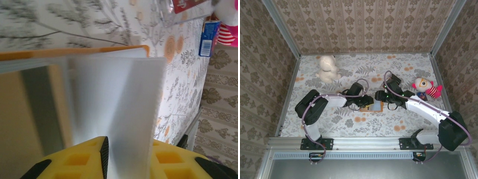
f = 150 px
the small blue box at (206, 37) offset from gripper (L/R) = 0.189 metres right
